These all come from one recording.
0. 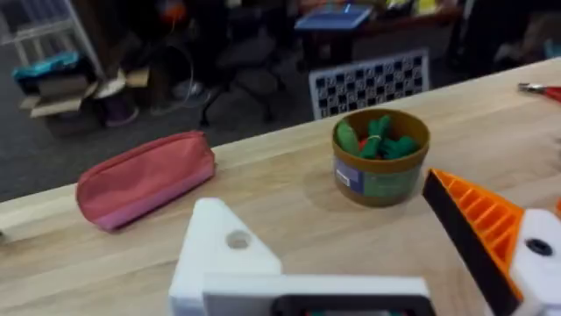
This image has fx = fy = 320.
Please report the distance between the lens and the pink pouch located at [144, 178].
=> 55.3 cm, roughly.
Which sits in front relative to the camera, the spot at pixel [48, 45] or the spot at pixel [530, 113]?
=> That would be the spot at pixel [530, 113].
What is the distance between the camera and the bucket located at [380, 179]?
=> Roughly 44.3 cm.
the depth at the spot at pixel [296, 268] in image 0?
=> It's roughly 43.0 cm from the lens.
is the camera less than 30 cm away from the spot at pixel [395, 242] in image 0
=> no
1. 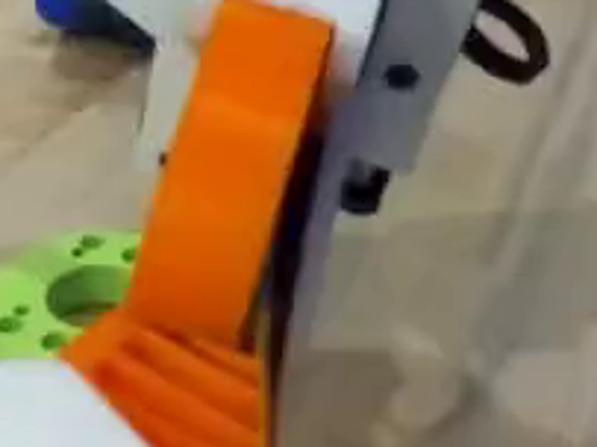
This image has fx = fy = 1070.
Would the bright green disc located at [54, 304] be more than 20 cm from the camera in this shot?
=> yes
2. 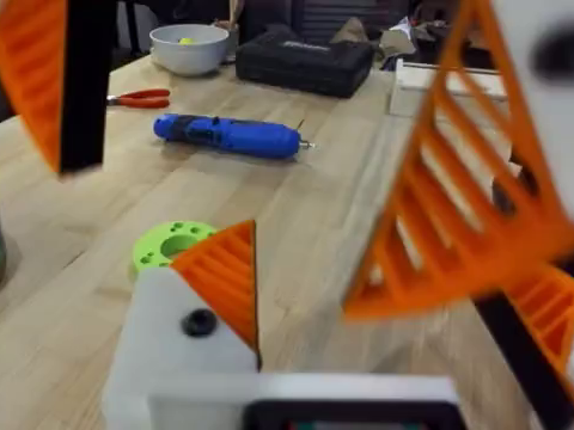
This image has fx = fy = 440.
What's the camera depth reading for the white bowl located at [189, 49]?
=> About 77.6 cm from the camera.
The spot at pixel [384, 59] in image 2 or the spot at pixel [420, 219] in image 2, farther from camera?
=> It would be the spot at pixel [384, 59] in image 2.
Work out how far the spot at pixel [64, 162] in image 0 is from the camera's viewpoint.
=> 251.3 cm from the camera.
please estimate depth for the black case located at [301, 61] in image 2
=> Around 77.8 cm.
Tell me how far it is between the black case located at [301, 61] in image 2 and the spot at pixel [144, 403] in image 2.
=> 74.9 cm
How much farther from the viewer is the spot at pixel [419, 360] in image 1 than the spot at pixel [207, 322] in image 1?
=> The gap is 25.3 cm.
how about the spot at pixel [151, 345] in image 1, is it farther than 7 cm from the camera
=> yes
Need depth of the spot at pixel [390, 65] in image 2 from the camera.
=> That's 119.9 cm.
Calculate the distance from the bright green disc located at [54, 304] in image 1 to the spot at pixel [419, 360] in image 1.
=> I'd say 14.4 cm.
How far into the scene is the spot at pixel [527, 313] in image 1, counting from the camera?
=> Around 44.9 cm.
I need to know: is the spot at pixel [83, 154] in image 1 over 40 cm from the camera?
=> yes
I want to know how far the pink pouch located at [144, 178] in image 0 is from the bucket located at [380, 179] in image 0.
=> 39.0 cm or so.
